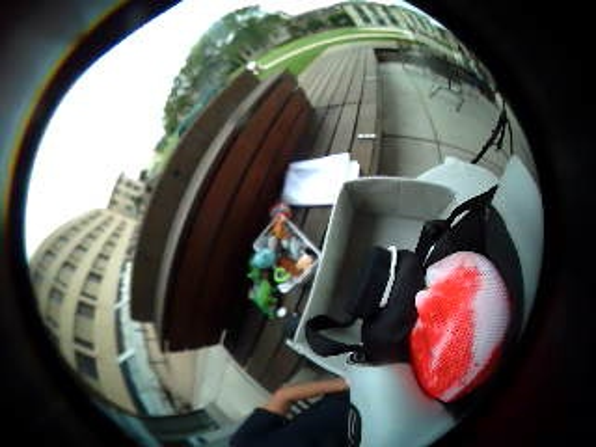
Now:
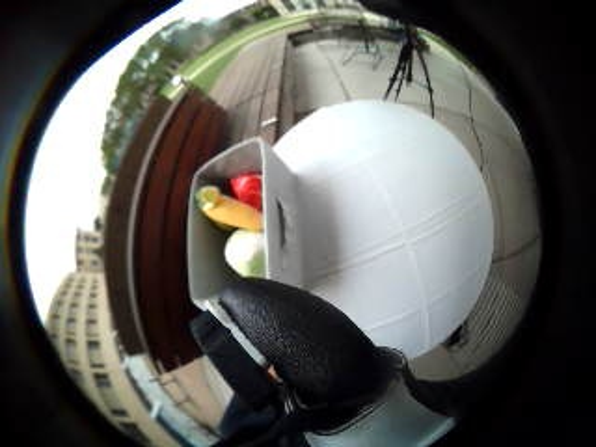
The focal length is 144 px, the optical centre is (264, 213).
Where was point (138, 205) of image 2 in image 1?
[207, 178]
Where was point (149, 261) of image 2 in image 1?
[200, 242]
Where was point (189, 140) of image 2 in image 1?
[275, 125]
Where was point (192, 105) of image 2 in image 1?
[285, 89]
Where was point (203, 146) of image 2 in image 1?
[288, 136]
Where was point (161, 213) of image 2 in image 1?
[228, 194]
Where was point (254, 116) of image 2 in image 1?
[347, 124]
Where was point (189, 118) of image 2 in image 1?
[279, 102]
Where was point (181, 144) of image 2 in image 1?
[267, 127]
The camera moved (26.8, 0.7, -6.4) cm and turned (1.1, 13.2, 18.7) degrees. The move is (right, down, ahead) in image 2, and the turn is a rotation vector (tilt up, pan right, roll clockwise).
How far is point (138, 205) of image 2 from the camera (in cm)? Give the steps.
Match in image 1: (207, 178)
Lens distortion: too large to triangulate
Estimated depth ≈ 70.8 cm
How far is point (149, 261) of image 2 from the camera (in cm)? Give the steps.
Match in image 1: (200, 242)
Lens distortion: too large to triangulate
Estimated depth ≈ 71.4 cm
